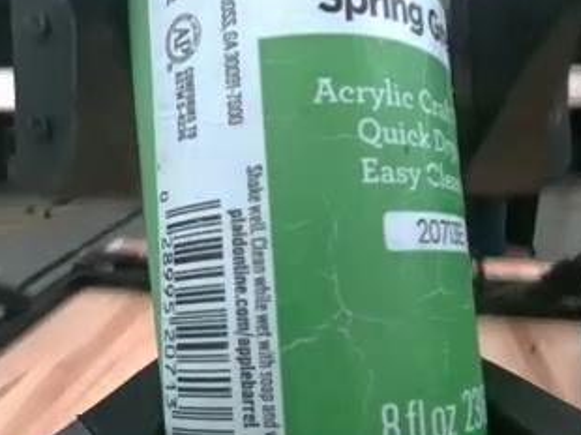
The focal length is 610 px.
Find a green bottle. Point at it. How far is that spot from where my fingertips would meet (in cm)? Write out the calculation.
Where the fingertips would meet: pixel (322, 368), depth: about 11.0 cm
Green bottle: pixel (310, 263), depth: about 6.6 cm
Forward = object depth - fingertip depth = 6.6 - 11.0 = -4.4 cm
Right of the fingertips: about -0.5 cm
Down from the fingertips: about -1.9 cm
Total distance = sqrt(forward^2 + right^2 + down^2) = sqrt((-4.4)^2 + (-0.5)^2 + (-1.9)^2) = 4.8 cm
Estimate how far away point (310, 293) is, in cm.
6.6
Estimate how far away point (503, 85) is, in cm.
12.1
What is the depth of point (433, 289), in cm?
7.0
